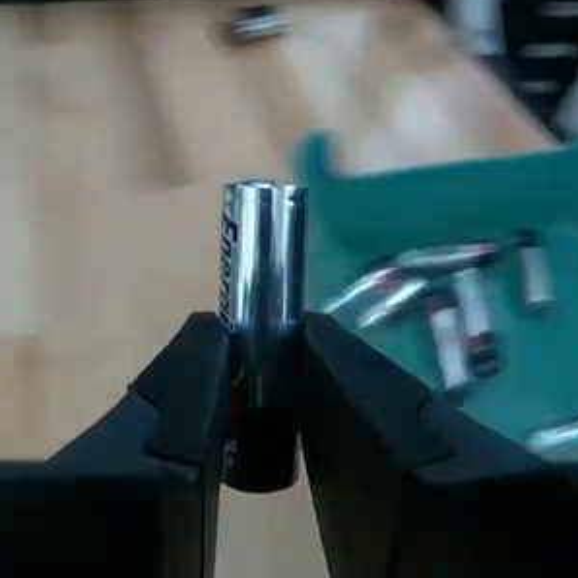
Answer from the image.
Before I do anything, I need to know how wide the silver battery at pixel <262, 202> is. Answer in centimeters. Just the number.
1.3
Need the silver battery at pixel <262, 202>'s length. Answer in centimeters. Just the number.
3.6
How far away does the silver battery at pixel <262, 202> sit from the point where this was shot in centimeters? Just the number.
10.0
